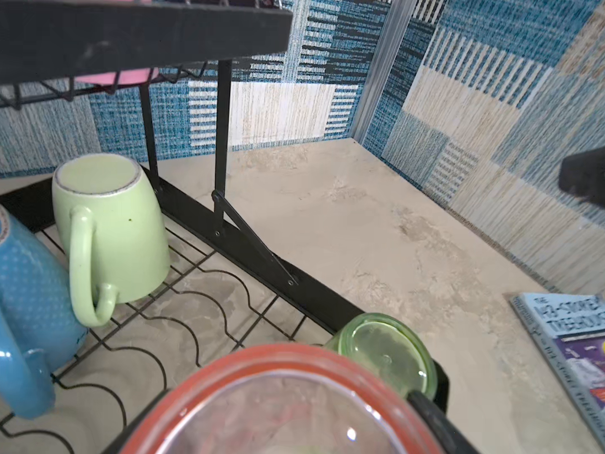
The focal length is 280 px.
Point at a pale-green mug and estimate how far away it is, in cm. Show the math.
Location: (107, 215)
Opposite edges: (96, 153), (125, 302)
Span in pixels = √((125 − 96)² + (302 − 153)²) = 152 px
Real span ≈ 11.8 cm
Depth = focal length × real span / span in pixels = 280 × 11.8 / 152 = 21.7 cm
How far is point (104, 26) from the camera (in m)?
0.08
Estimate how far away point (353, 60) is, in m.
0.60
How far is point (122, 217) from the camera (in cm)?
20.9
